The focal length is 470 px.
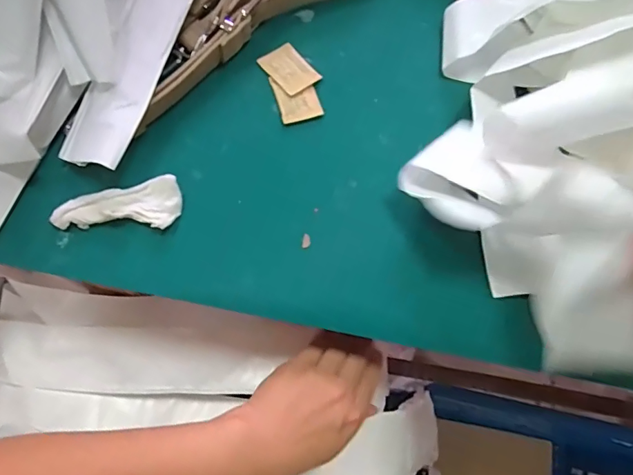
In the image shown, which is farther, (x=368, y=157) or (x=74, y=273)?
(x=368, y=157)

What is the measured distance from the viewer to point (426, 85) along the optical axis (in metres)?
0.42

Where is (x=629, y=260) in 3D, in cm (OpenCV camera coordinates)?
(18.2, 1.4, 29.3)

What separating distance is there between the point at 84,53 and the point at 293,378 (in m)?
0.29

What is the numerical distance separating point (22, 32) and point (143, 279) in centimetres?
19.6

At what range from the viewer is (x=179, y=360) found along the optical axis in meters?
0.44

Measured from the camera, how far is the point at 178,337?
17.39 inches

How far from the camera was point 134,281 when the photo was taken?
346 mm

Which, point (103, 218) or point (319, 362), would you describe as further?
point (319, 362)

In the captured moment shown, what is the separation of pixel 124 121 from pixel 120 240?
89 mm

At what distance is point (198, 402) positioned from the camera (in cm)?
43.7

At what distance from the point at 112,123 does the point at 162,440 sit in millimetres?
229

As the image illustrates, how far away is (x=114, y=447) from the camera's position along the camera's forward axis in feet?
0.96

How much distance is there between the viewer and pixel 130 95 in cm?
34.9

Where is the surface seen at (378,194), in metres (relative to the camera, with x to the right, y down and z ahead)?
(0.050, -0.035, 0.388)

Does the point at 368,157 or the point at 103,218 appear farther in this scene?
the point at 368,157

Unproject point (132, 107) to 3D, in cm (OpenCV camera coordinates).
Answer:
(-13.9, -9.8, 34.7)

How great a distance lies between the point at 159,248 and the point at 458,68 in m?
0.29

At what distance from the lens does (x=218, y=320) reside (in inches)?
17.70

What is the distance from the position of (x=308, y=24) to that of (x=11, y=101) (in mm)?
257

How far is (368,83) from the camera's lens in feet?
1.37
